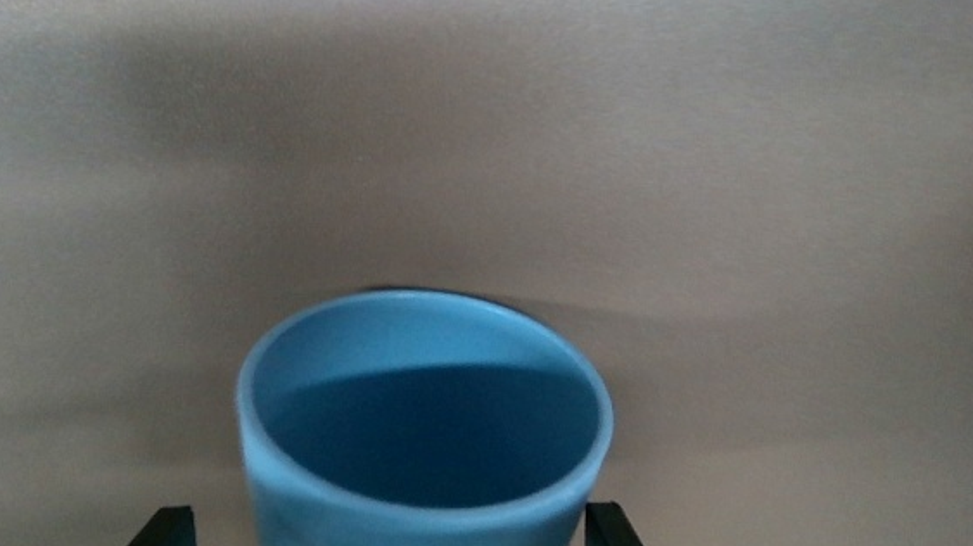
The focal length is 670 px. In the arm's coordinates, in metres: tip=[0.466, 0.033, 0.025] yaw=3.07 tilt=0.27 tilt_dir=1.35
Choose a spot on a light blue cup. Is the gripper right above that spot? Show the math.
Light blue cup: at (426, 432)
Spot straight below the gripper: (392, 519)
Offset right in the picture: about 0.008 m
Offset up in the picture: about 0.007 m
Picture right, in the arm's axes = (cos(yaw), sin(yaw)) = (cos(3.07), sin(3.07)) = (-0.997, 0.072)
Picture up, in the arm's axes = (-sin(yaw), cos(yaw)) = (-0.072, -0.997)
Move = offset right * picture right + offset up * picture up = 0.008 * (-0.997, 0.072) + 0.007 * (-0.072, -0.997) = (-0.008, -0.006) m
New position = tip + move = (0.466, 0.033) + (-0.008, -0.006) = (0.458, 0.027) m
Distance to move = sqrt((-0.008)^2 + (-0.006)^2) = 0.010 m
Lined up (within 0.02 m)? 0.010 < 0.02, so yes
